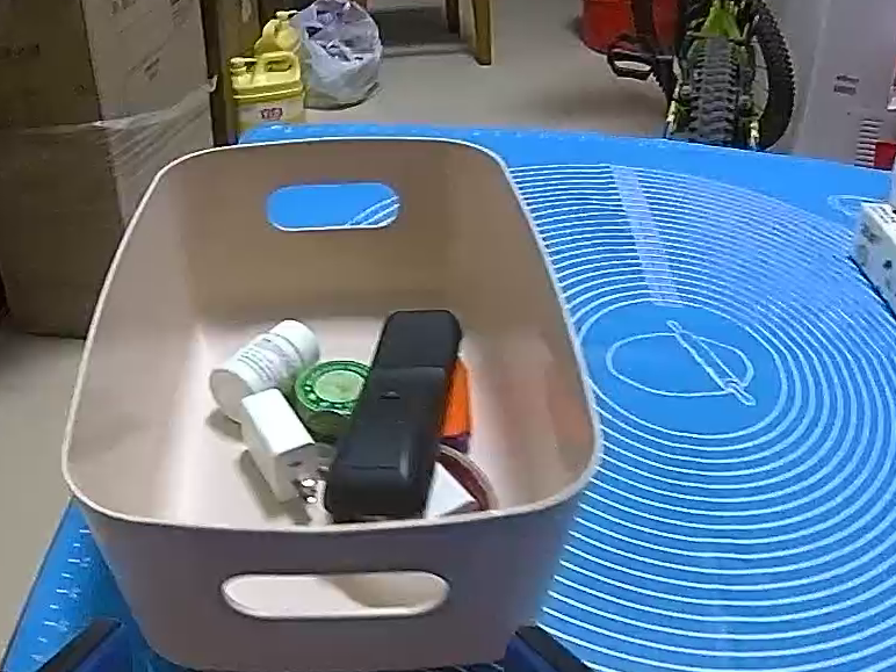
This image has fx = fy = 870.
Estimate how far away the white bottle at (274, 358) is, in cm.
51.0
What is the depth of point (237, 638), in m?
0.343
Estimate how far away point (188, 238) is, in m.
0.522
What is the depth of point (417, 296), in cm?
55.6
